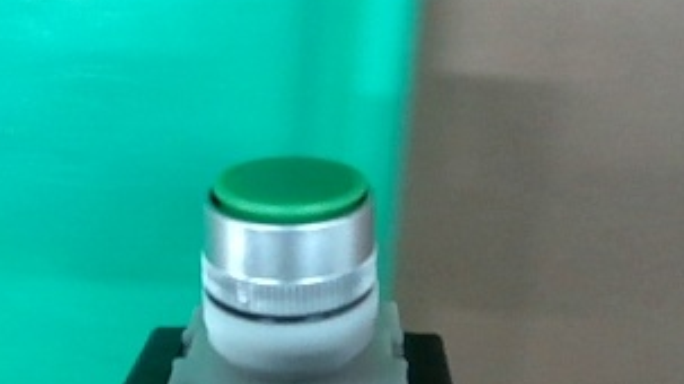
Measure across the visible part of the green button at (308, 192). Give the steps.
Actual size ≈ 2.4 cm
Edges: (213, 192), (366, 192)
Size in the image = 366 - 213 = 153 px
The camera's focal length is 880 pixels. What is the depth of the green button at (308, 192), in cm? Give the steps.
Distance from the camera = focal length × actual size / size in the image = 880 × 2.4 / 153 = 13.8 cm
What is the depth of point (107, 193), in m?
0.228
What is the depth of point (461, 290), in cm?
23.5
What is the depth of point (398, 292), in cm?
23.6
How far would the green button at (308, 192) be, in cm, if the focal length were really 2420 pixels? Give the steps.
Distance from the camera = focal length × actual size / size in the image = 2420 × 2.4 / 153 = 38.0 cm
